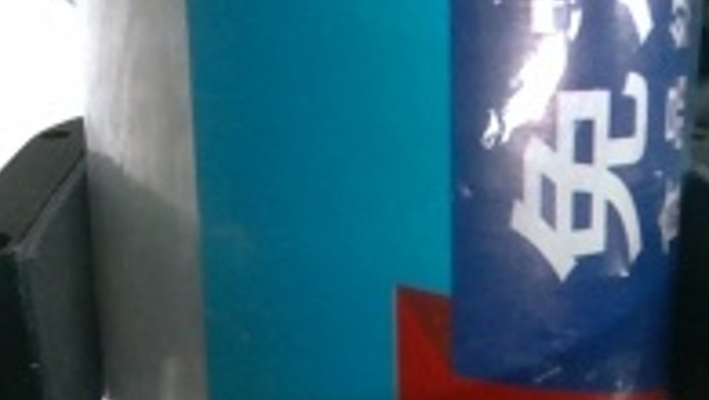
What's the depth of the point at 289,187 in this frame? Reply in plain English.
The depth is 0.072 metres.
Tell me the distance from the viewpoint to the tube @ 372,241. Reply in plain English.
Roughly 0.071 metres from the viewpoint.
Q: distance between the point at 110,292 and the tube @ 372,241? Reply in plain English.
~0.033 metres
